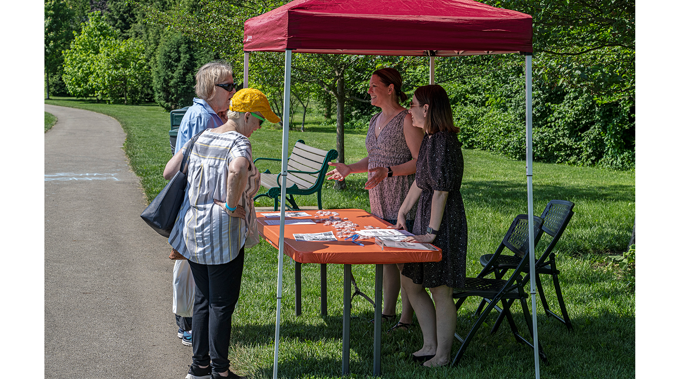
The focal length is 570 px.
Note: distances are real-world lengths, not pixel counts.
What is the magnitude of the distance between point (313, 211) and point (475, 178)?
9.99 meters

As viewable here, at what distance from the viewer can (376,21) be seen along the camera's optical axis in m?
3.39

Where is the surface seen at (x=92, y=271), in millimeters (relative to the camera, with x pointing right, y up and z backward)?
(-2597, -877, -6034)

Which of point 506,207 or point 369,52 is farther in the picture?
point 506,207

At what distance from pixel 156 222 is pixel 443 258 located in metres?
1.88

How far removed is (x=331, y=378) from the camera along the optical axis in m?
3.74

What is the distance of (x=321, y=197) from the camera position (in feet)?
30.0

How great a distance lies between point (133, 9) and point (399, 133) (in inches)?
2484

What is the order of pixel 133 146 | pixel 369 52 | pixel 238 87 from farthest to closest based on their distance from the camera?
pixel 238 87 > pixel 133 146 > pixel 369 52

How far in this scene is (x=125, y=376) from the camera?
12.7 feet

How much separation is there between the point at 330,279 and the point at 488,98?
645 inches

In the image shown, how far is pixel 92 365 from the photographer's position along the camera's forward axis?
3992 mm

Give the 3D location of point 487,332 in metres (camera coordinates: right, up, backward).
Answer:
(1.22, -1.16, -4.58)

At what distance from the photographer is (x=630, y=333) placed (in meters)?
4.64

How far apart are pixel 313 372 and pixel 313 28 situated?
7.42ft

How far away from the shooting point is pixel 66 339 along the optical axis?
4.41 m

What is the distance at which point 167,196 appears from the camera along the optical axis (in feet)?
11.6

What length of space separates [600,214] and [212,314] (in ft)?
24.9

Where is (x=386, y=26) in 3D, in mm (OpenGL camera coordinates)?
(295, 982, -3409)

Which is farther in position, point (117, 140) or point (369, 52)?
point (117, 140)

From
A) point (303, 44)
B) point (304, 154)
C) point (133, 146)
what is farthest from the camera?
point (133, 146)

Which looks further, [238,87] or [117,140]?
[238,87]

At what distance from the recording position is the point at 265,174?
870cm
